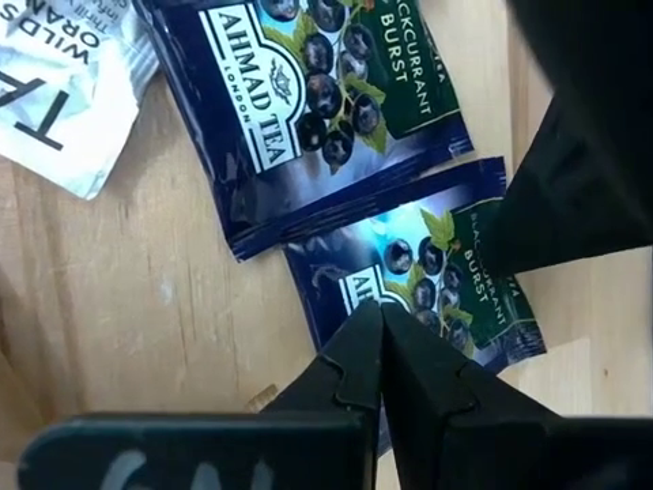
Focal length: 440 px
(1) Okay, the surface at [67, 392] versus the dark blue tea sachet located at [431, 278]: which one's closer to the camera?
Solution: the surface at [67, 392]
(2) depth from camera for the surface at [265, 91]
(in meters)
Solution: around 0.090 meters
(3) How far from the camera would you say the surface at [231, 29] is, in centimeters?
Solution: around 8.6 centimeters
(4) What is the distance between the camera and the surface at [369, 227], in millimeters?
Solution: around 105 millimeters
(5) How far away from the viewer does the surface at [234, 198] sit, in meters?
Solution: around 0.091 meters
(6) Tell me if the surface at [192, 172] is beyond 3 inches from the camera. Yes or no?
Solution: yes
